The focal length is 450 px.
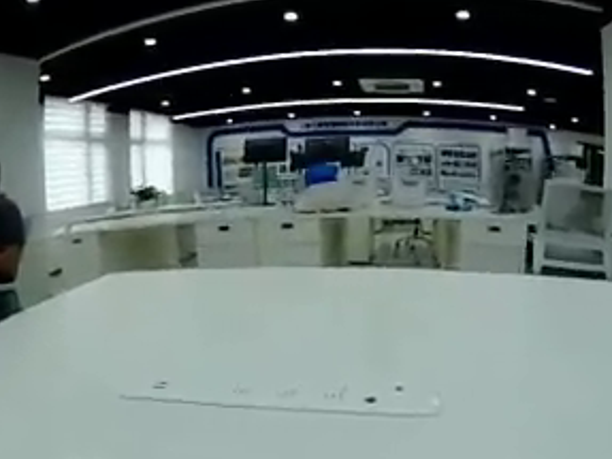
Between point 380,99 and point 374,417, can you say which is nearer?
point 374,417

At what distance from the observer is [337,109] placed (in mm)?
6107

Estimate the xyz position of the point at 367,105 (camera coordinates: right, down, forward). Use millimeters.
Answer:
(792, -1727, 6006)

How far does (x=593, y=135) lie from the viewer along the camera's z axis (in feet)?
18.134

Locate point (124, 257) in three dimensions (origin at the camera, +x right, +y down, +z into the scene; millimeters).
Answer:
(-1399, 150, 3300)

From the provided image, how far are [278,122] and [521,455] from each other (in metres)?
6.293

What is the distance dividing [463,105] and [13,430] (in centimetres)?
626.8

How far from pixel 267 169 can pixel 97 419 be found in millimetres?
5778

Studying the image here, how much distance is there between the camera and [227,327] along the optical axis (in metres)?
0.577

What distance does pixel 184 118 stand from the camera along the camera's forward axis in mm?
6452

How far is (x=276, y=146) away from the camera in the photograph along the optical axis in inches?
233.93

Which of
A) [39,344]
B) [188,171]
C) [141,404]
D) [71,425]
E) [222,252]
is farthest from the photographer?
[188,171]

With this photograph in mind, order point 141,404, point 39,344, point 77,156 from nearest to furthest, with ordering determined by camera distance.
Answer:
point 141,404 < point 39,344 < point 77,156

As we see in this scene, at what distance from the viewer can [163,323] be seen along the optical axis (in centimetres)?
61.5

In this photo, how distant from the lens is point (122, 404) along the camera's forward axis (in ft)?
1.197

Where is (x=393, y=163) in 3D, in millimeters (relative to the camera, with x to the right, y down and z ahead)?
(1147, -922, 6000)

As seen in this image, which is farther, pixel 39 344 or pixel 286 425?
pixel 39 344

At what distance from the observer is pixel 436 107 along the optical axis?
230.90 inches

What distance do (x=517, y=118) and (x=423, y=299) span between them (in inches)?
236.91

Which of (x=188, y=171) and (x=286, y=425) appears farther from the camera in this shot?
(x=188, y=171)

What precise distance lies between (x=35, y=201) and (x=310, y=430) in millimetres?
4800

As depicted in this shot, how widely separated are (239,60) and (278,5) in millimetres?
1120

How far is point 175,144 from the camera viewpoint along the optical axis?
638.7cm
